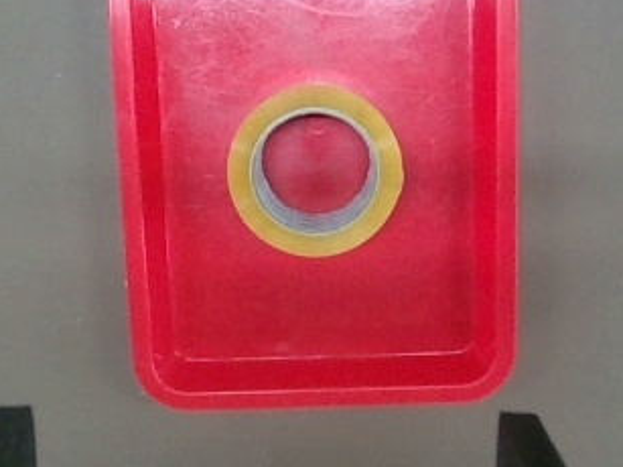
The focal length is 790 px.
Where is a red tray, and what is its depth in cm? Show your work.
Position in the image: (313, 65)
Endpoints: (122, 165), (516, 152)
Apparent size = √((516 − 122)² + (165 − 152)²) = 394 px
Real size ≈ 26.3 cm
Depth = focal length × real size / apparent size = 790 × 26.3 / 394 = 52.7 cm
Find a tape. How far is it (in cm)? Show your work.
Position in the image: (295, 232)
Endpoints: (239, 208), (393, 131)
Apparent size = √((393 − 239)² + (208 − 131)²) = 172 px
Real size ≈ 11.0 cm
Depth = focal length × real size / apparent size = 790 × 11.0 / 172 = 50.5 cm
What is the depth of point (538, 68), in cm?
54.3
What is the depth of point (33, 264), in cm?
56.2
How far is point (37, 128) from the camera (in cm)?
54.9
